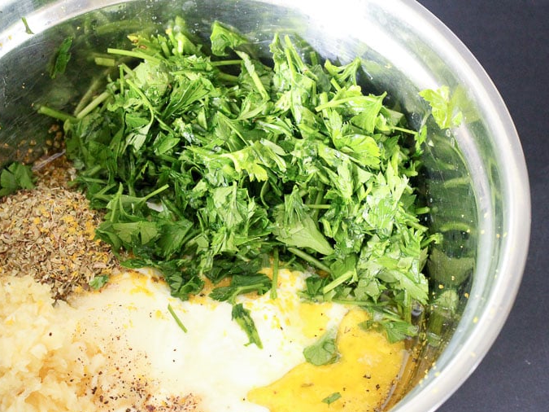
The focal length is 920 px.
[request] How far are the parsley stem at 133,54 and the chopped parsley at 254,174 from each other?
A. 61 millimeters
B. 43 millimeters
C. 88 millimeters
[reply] A
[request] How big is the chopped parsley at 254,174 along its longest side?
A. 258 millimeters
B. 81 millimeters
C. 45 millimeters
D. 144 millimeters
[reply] D
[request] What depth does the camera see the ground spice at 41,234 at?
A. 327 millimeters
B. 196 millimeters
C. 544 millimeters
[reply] A
